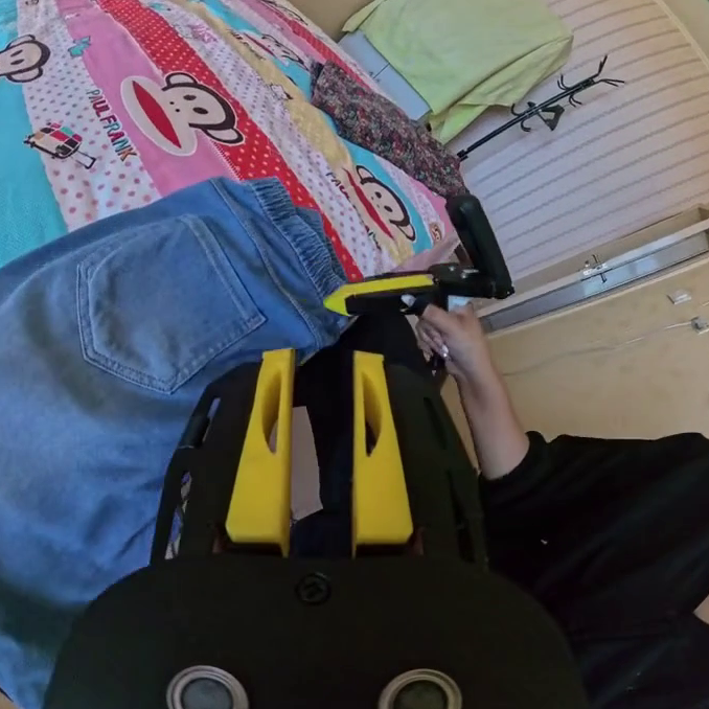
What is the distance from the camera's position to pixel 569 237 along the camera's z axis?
64.85 inches

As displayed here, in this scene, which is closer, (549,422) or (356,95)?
(356,95)

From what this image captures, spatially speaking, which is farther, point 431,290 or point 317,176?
point 317,176

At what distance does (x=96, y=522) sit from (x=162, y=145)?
1.245 ft

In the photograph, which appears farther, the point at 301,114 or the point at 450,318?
the point at 301,114

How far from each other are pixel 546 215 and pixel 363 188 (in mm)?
1861

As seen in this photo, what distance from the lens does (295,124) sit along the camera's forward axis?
1.367 feet

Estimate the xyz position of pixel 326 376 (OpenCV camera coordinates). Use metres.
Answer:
(-0.042, 0.034, 0.449)

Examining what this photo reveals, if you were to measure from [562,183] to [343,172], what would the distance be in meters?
1.860

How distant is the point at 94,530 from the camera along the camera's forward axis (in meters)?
0.130

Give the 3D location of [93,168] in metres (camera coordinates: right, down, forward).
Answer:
(-0.262, -0.195, 0.189)

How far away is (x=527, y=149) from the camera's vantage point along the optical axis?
1420 millimetres

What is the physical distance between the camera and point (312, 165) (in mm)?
407

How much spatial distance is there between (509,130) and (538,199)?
495 millimetres

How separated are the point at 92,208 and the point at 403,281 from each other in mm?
312

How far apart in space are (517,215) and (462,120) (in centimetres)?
76.2

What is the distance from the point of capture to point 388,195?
0.551m

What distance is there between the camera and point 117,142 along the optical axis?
20.7cm

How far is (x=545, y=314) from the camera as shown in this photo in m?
1.373

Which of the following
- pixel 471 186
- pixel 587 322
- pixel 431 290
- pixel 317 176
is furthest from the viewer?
pixel 471 186

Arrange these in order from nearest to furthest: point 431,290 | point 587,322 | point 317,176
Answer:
point 431,290 < point 317,176 < point 587,322

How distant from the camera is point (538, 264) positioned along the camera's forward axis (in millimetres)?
1922

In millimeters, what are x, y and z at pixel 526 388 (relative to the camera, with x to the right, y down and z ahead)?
(640, 122, 993)
